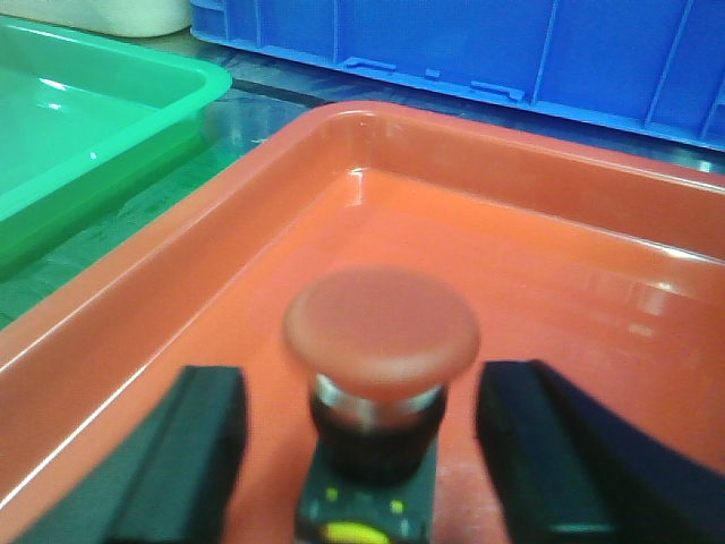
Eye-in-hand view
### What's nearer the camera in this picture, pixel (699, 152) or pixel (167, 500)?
pixel (167, 500)

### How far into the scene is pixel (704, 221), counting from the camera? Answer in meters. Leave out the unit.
0.233

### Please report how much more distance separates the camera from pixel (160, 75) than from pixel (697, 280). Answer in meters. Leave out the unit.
0.105

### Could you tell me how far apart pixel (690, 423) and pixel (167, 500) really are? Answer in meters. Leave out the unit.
0.168

